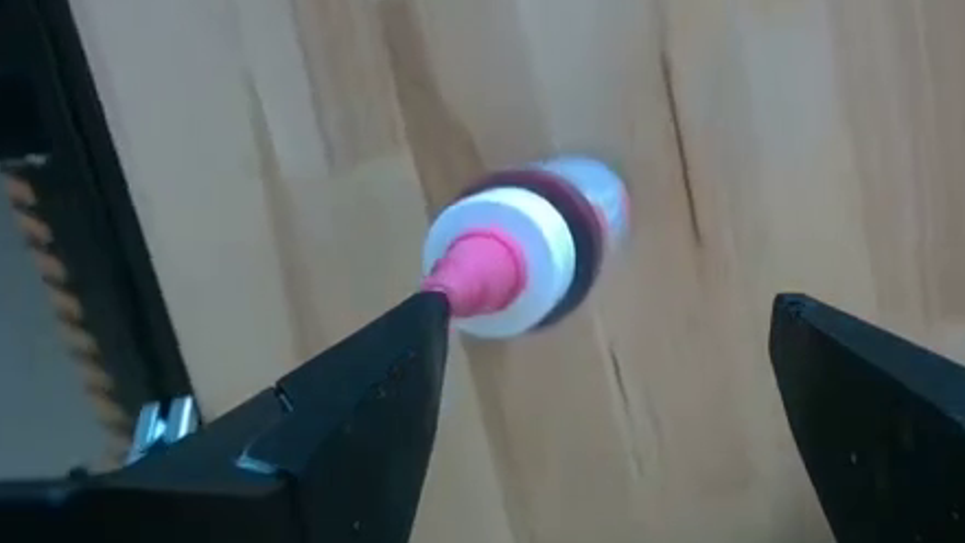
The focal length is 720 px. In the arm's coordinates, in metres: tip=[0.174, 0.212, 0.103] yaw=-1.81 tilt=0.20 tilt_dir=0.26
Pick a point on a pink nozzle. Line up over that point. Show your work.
Pink nozzle: at (480, 270)
Where the gripper would land: (626, 210)
Error right in the picture ≈ -0.024 m
Error up in the picture ≈ 0.007 m, ignoring height (the point only appears below the landing spot because of the viewpoint)
Picture right, in the arm's axes = (cos(yaw), sin(yaw)) = (cos(-1.81), sin(-1.81)) = (-0.237, -0.972)
Picture up, in the arm's axes = (-sin(yaw), cos(yaw)) = (0.972, -0.237)
Move = error right · picture right + error up · picture up = -0.024 · (-0.237, -0.972) + 0.007 · (0.972, -0.237) = (0.012, 0.022) m
Target = tip + move = (0.174, 0.212) + (0.012, 0.022) = (0.186, 0.234) m
Length of the move = √(0.012² + 0.022²) = 0.025 m
Already lined up (within 0.02 m)? 0.025 ≥ 0.02, so no
